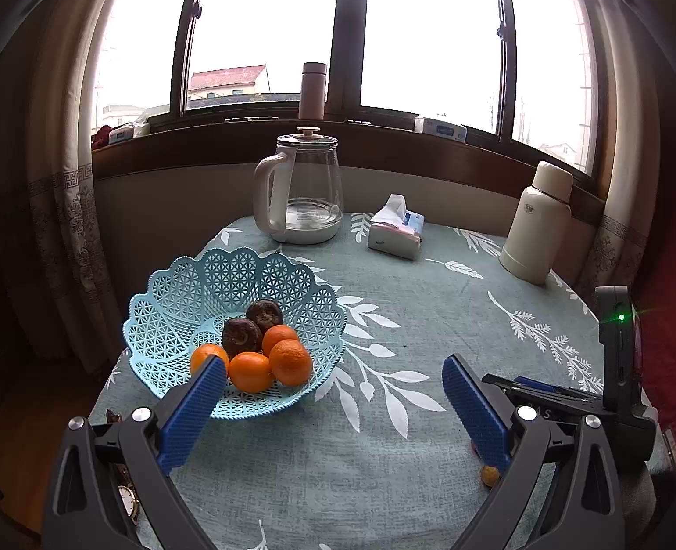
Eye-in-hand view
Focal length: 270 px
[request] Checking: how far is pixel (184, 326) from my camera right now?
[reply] 0.260 m
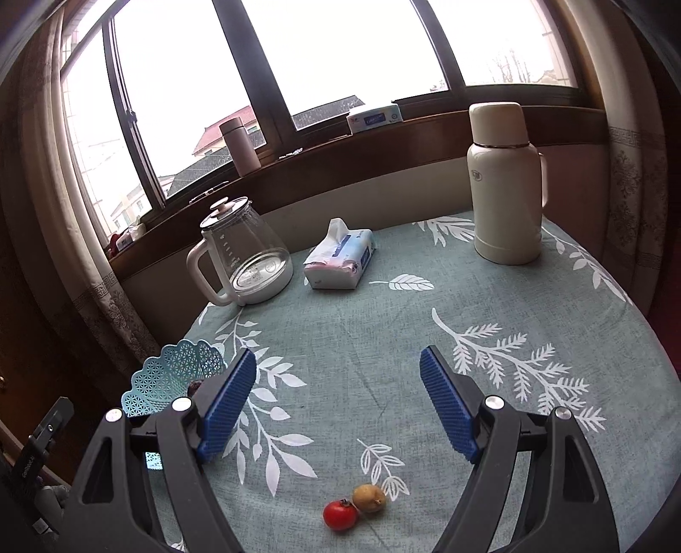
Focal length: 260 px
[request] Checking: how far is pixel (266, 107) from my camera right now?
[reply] 0.630 m
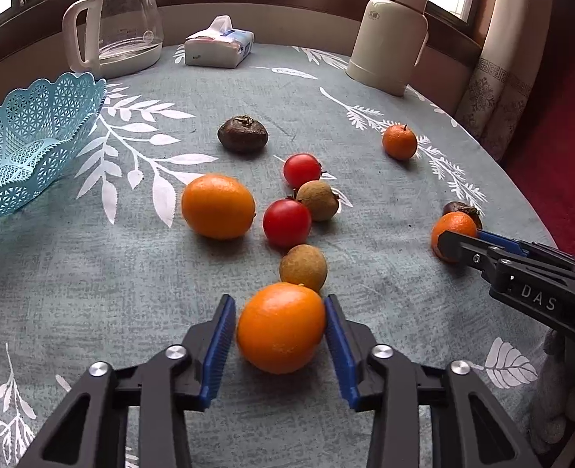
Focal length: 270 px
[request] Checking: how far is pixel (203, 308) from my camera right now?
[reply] 0.126 m
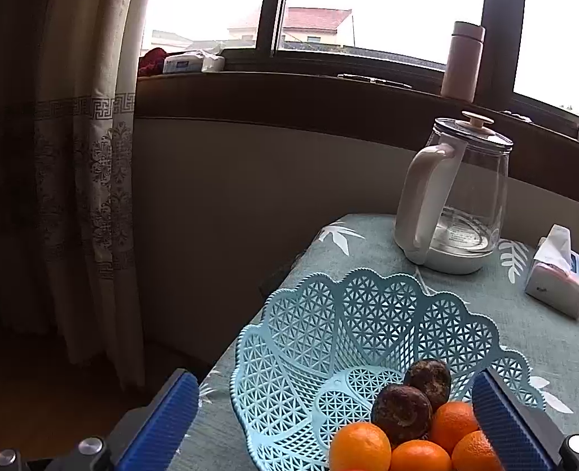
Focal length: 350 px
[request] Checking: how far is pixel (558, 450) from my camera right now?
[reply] 0.052 m
